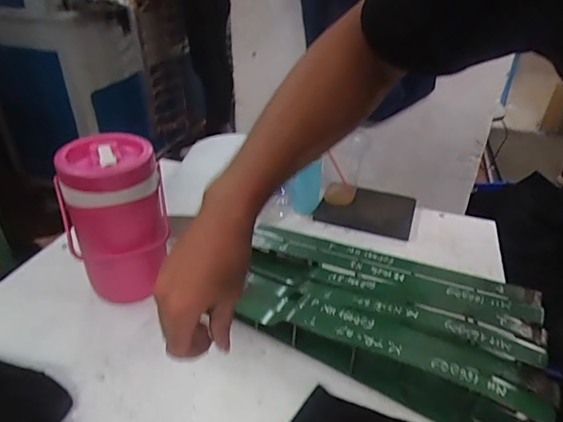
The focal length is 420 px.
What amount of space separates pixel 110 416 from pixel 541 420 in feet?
1.671

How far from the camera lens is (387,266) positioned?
25.88 inches

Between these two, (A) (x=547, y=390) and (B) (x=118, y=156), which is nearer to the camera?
(A) (x=547, y=390)

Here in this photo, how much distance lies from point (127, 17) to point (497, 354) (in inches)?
74.98

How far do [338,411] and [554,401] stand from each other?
248 millimetres

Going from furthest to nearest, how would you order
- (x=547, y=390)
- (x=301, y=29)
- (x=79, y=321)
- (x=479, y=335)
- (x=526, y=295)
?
(x=301, y=29), (x=79, y=321), (x=526, y=295), (x=479, y=335), (x=547, y=390)

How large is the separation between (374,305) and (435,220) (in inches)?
16.36

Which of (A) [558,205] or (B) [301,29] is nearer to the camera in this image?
(B) [301,29]

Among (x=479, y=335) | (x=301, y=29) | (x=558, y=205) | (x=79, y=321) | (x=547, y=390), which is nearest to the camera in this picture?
(x=547, y=390)

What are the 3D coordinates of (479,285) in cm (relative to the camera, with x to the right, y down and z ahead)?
(28.6, 10.8, 60.4)

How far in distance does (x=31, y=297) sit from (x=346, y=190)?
2.153 feet

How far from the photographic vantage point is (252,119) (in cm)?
110.1

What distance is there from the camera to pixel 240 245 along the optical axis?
0.367m

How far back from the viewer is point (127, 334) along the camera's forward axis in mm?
638

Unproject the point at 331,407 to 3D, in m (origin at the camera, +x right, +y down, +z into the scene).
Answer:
(0.066, 0.257, 0.544)

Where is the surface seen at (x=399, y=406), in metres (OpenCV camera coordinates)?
(0.155, 0.257, 0.546)

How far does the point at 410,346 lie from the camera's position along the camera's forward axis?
526 mm

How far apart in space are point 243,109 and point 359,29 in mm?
695

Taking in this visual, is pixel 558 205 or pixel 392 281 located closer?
pixel 392 281

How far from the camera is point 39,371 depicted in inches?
21.41

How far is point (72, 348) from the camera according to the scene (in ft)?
2.003

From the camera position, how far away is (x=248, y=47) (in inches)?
38.60

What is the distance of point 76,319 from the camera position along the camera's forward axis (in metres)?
0.667
